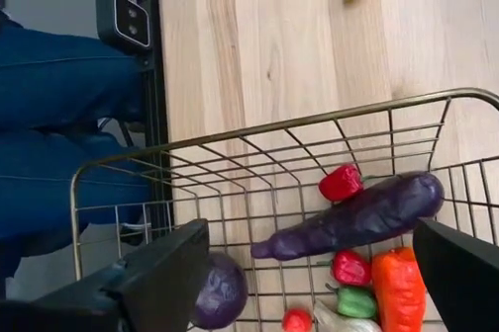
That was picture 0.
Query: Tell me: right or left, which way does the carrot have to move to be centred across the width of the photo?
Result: Left
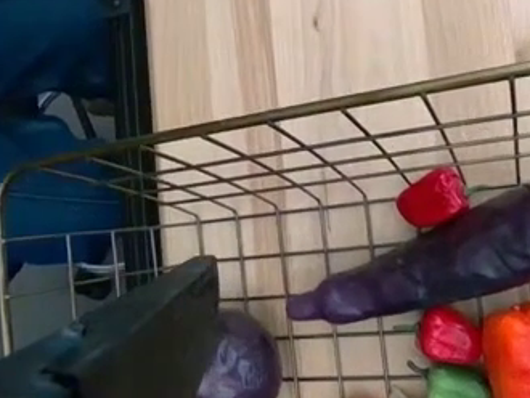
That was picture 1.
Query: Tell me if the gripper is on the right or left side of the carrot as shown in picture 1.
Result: Left
